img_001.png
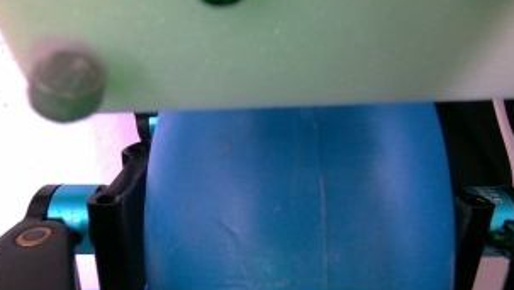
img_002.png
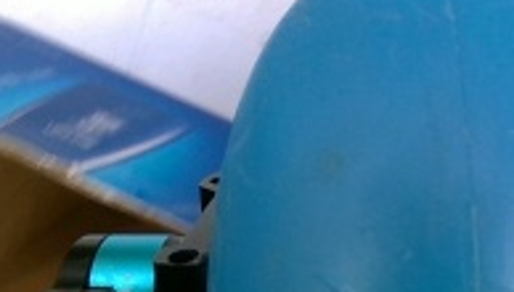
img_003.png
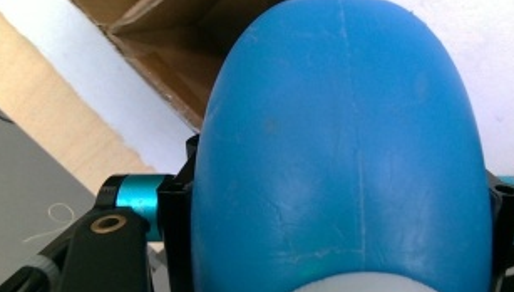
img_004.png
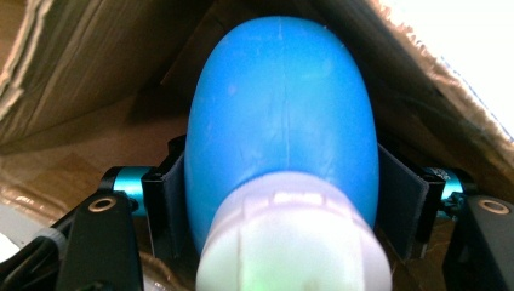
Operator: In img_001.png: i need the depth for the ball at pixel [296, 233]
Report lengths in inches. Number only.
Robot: 2.4
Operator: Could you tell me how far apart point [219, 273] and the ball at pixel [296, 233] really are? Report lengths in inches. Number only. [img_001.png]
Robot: 0.6
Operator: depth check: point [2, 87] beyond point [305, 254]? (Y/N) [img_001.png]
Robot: Y.
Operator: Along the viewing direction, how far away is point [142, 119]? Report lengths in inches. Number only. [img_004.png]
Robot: 5.7
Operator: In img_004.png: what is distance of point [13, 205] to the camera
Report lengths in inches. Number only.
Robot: 2.7
